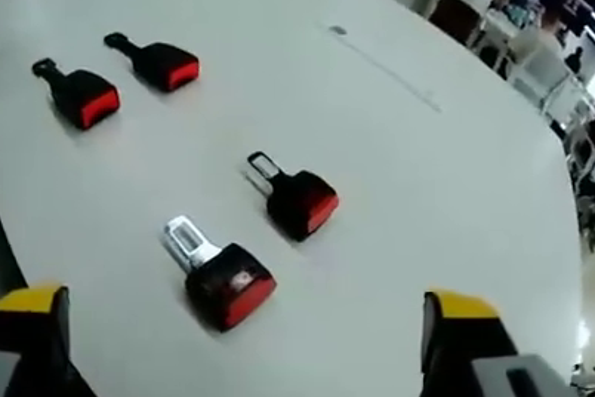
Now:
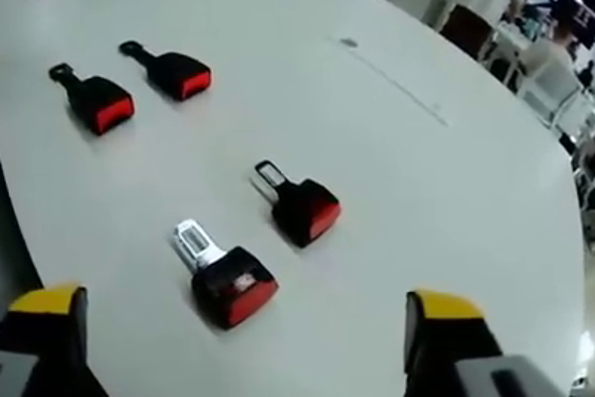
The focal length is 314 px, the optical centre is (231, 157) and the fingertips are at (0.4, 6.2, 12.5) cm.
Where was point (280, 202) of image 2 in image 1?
[274, 194]
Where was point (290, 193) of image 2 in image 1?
[285, 185]
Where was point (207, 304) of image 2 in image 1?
[203, 304]
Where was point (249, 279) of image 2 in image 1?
[246, 277]
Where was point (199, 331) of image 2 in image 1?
[194, 332]
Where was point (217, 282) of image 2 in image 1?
[212, 282]
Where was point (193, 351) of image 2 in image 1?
[188, 354]
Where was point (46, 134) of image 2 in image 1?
[30, 131]
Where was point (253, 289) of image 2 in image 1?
[251, 288]
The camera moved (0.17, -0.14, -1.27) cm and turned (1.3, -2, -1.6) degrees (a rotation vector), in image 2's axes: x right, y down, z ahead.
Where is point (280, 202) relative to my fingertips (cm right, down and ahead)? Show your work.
In image 1: (274, 194)
Lens distortion: small
With the camera's turn undone = (274, 194) rotated by (-1.3, 2, 1.6) degrees = (284, 203)
Shift in x = 284 − 280 = 4 px, too small to triangulate
Estimated depth ≈ 26.4 cm
Right of the camera = (x − centre x) × depth ÷ focal length = (280 − 231) × 26.4 ÷ 314 = 4.1 cm
Down from the camera = (y − centre y) × depth ÷ focal length = (202 − 157) × 26.4 ÷ 314 = 3.8 cm
Offset = (right, down, depth) − fingertips = (4.1, 3.8, 26.4) − (0.4, 6.2, 12.5) = (3.7, -2.4, 13.9) cm
Would the fingertips close on that exact spot? no
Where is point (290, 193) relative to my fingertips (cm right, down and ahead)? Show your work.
In image 1: (285, 185)
Lens distortion: small
With the camera's turn undone = (285, 185) rotated by (-1.3, 2, 1.6) degrees = (296, 194)
Shift in x = 296 − 290 = 6 px, too small to triangulate
Estimated depth ≈ 26.5 cm
Right of the camera = (x − centre x) × depth ÷ focal length = (290 − 231) × 26.5 ÷ 314 = 5.0 cm
Down from the camera = (y − centre y) × depth ÷ focal length = (193 − 157) × 26.5 ÷ 314 = 3.0 cm
Offset = (right, down, depth) − fingertips = (5.0, 3.0, 26.5) − (0.4, 6.2, 12.5) = (4.6, -3.2, 14.0) cm
Would the fingertips close on that exact spot? no
